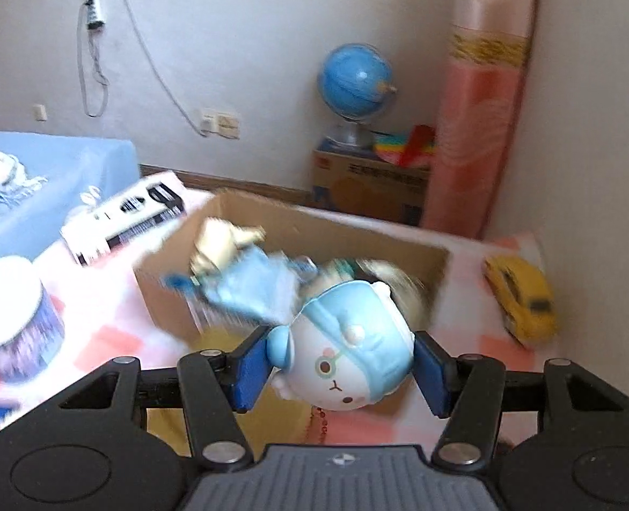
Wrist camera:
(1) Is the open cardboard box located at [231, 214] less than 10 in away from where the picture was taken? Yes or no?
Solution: no
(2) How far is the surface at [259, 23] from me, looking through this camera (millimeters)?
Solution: 1110 mm
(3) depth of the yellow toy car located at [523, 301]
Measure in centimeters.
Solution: 32.4 cm
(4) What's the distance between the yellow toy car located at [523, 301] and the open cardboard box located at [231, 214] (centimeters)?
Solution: 29.2 cm
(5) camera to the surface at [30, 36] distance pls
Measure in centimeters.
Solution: 133.7 cm
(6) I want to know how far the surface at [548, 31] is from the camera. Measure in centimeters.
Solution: 49.2 cm
